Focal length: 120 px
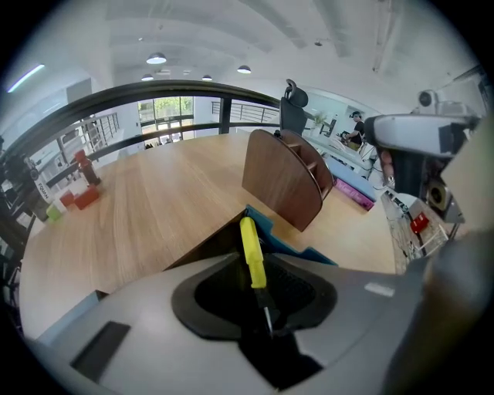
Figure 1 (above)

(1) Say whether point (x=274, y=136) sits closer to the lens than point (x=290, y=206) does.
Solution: yes
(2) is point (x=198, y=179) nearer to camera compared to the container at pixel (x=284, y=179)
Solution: no
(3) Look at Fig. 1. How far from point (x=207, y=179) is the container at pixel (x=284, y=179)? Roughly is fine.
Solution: 169 mm
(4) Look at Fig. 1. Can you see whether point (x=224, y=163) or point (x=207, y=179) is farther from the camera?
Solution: point (x=224, y=163)
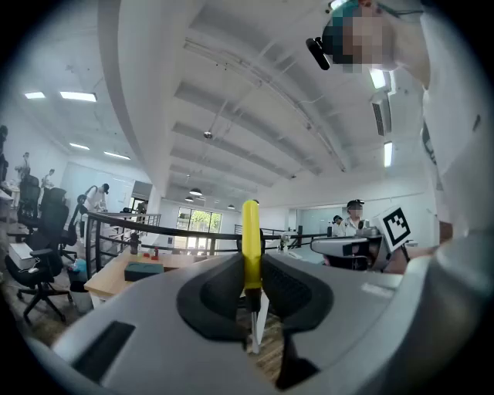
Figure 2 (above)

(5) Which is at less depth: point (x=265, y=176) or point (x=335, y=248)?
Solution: point (x=335, y=248)
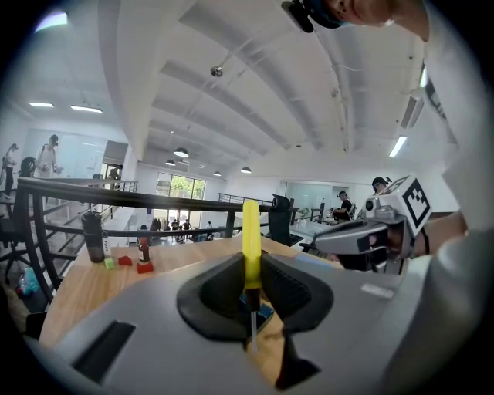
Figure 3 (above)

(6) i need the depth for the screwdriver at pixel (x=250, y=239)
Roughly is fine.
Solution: 104 mm
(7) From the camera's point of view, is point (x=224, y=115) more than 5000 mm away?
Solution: no
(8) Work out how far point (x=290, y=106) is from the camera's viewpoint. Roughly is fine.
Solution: 2533 mm
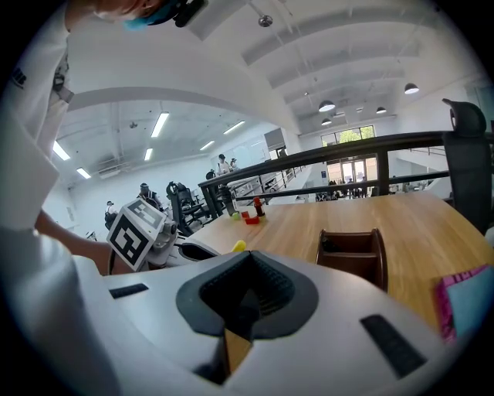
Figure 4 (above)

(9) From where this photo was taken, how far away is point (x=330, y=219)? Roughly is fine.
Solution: 386 mm
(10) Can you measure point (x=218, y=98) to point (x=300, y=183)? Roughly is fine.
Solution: 3571 mm
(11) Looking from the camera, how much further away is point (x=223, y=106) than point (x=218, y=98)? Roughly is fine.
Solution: 276 mm
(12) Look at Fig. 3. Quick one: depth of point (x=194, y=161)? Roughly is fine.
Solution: 5915 mm
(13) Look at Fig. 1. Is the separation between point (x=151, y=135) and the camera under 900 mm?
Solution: yes
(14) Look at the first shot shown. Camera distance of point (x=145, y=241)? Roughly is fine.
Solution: 130 mm
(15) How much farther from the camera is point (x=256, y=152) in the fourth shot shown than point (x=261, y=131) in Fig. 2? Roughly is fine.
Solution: 2276 mm
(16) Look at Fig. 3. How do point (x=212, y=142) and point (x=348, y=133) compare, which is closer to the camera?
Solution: point (x=348, y=133)
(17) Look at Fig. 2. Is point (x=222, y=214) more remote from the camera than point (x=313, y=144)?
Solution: yes
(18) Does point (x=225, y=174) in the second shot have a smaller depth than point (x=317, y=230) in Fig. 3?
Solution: no
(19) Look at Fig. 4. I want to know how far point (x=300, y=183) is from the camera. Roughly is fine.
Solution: 3978 mm
